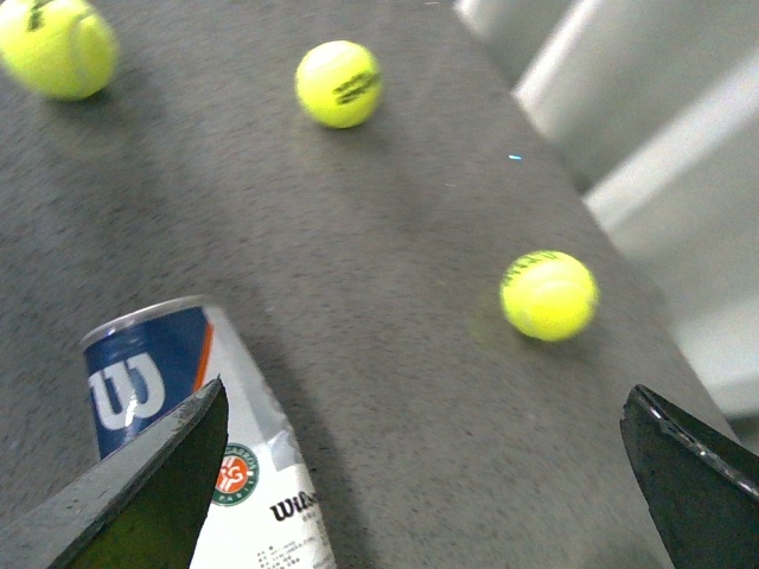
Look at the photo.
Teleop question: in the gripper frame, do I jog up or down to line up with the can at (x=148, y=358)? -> Down
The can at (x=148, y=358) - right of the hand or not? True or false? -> False
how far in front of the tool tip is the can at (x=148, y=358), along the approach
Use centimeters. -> Roughly 11 centimeters
